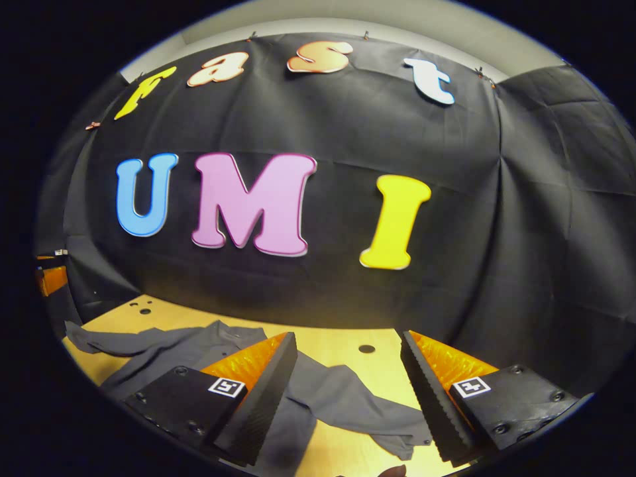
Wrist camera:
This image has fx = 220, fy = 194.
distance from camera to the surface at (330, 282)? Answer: ~63.1 cm
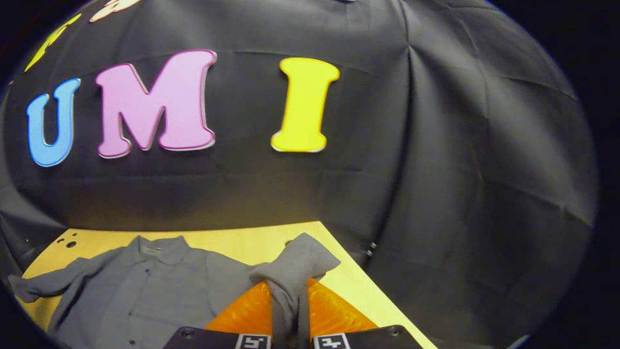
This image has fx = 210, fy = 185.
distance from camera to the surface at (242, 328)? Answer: ~6.9 cm
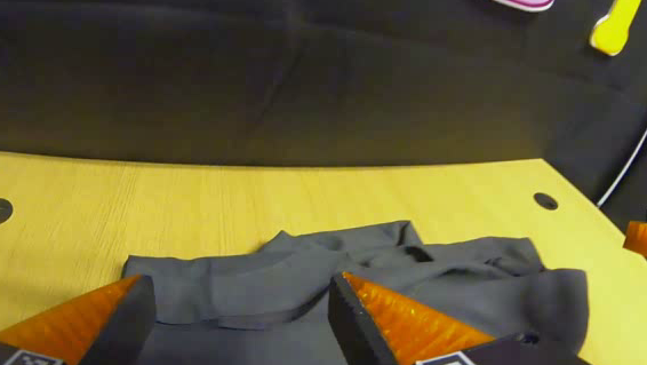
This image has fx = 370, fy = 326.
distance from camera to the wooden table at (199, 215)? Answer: ~40.4 cm
